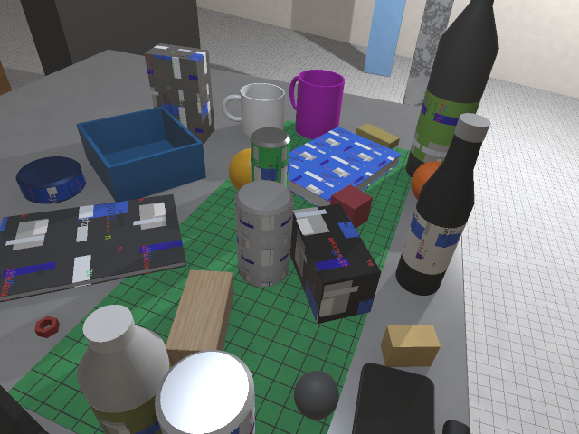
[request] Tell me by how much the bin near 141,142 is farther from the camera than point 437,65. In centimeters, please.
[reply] 14.6
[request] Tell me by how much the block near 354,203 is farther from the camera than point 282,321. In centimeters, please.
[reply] 10.9
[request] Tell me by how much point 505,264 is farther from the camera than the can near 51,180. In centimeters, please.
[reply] 89.8
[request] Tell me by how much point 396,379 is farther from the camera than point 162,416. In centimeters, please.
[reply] 14.6
